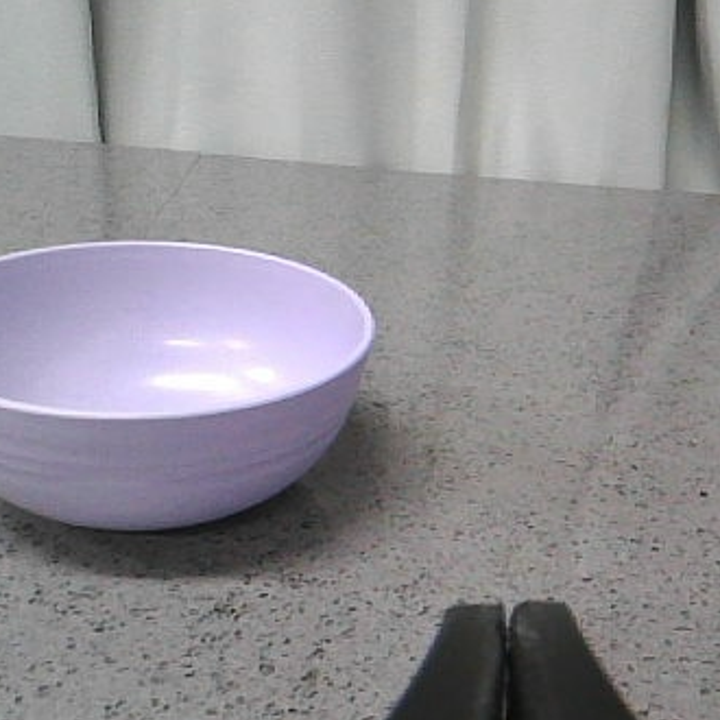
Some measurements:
For alignment with the bowl located at [123, 382], the direction of travel is left.
Relative to the camera, the bowl located at [123, 382] sits at a depth of 14.6 inches.
